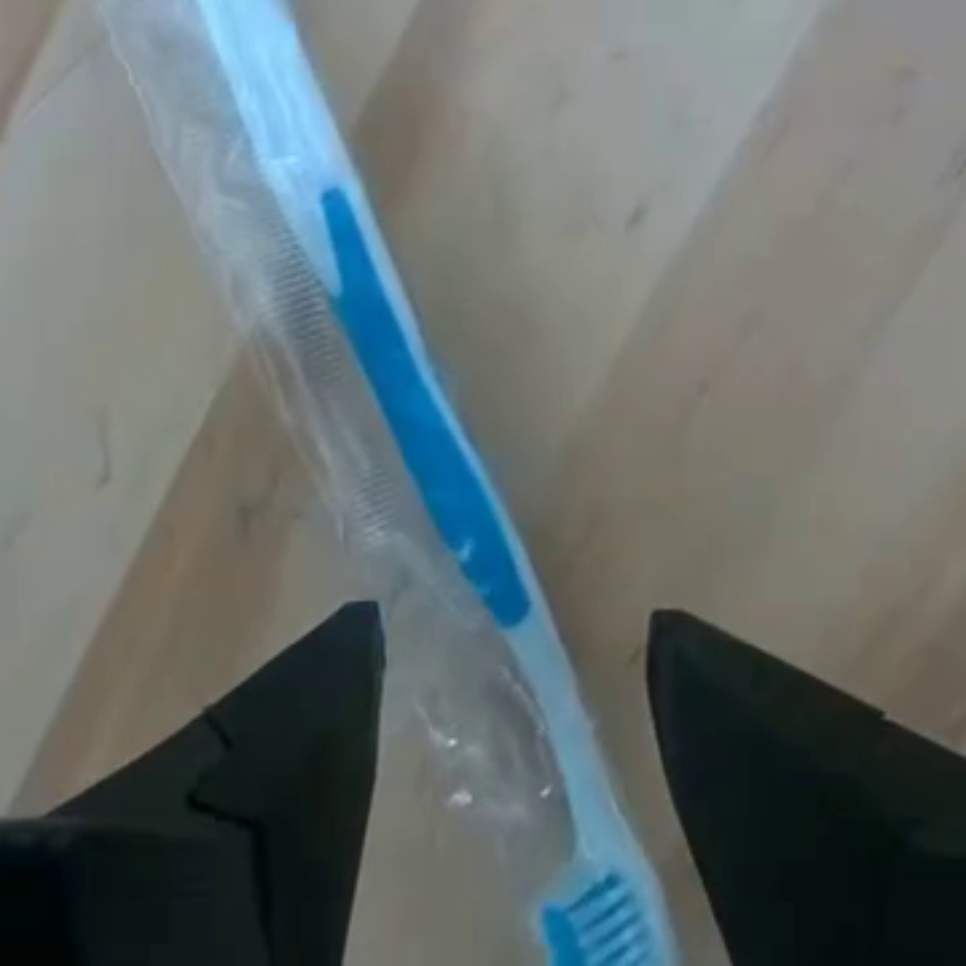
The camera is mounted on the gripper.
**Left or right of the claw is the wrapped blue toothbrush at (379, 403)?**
left

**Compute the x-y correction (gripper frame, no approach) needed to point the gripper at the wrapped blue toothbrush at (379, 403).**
18 millimetres to the left, then 26 millimetres up

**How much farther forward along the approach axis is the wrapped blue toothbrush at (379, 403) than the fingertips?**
19 millimetres

